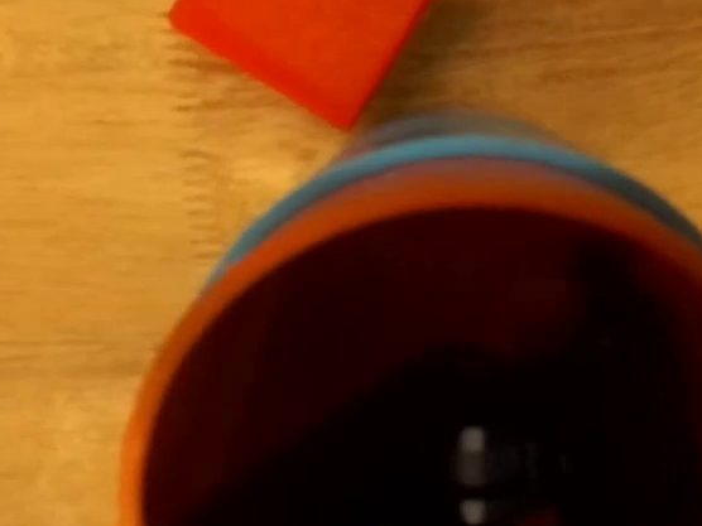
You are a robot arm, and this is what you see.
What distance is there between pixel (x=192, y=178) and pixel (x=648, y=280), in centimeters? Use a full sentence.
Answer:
The distance separating pixel (x=192, y=178) and pixel (x=648, y=280) is roughly 10.2 cm.
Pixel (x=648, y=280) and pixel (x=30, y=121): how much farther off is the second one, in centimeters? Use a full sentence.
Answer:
The front-to-back separation from pixel (x=648, y=280) back to pixel (x=30, y=121) is 5.8 cm.
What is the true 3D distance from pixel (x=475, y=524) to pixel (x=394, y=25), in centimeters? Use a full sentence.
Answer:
The segment joining pixel (x=475, y=524) and pixel (x=394, y=25) has a length of 8.4 cm.
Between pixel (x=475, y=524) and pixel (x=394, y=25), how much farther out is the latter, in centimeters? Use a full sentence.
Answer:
Pixel (x=394, y=25) sits deeper in the scene than pixel (x=475, y=524), by 3.4 cm.
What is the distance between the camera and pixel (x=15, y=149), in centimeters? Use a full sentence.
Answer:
The image puts pixel (x=15, y=149) at a depth of 20.4 cm.
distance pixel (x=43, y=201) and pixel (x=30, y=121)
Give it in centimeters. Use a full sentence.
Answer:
The direct distance between pixel (x=43, y=201) and pixel (x=30, y=121) works out to 1.7 cm.
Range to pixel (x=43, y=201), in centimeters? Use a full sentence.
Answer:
Pixel (x=43, y=201) sits 20.7 cm from the camera.
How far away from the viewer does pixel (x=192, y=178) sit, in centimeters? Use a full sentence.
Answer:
Seen from the camera, pixel (x=192, y=178) lies at a depth of 20.3 cm.
